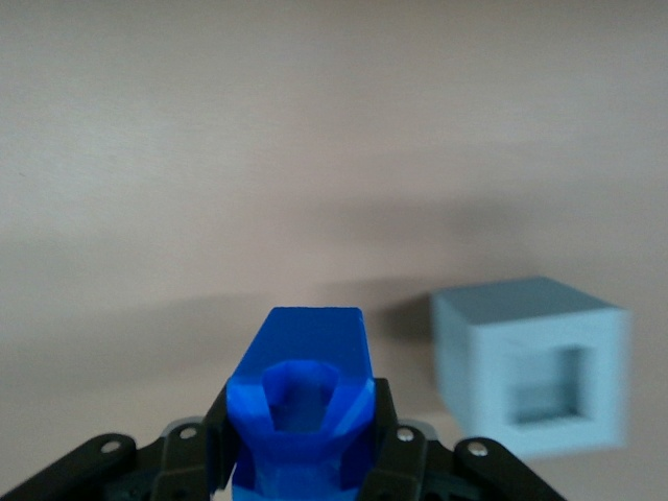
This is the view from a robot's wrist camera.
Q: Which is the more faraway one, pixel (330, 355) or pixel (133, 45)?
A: pixel (133, 45)
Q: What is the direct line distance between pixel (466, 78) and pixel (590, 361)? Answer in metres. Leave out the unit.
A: 0.204
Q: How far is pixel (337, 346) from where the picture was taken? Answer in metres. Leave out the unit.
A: 0.150
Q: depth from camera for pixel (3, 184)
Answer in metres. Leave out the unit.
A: 0.270
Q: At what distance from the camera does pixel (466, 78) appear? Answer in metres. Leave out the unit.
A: 0.285
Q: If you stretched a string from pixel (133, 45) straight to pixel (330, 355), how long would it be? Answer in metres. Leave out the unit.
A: 0.249
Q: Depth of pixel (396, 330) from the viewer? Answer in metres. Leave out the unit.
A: 0.313
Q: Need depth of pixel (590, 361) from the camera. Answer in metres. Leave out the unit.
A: 0.241
